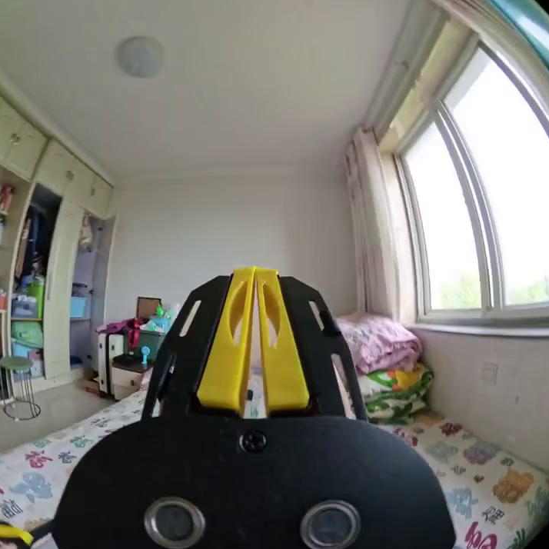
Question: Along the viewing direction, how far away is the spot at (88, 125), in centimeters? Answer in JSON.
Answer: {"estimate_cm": 191.9}

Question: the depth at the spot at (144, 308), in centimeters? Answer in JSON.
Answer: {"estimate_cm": 292.9}

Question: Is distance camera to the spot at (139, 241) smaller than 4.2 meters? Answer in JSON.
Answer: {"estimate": true}

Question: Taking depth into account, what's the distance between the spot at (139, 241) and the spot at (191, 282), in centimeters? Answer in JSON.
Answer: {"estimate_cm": 123.8}

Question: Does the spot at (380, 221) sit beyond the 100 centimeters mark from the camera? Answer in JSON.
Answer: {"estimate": true}

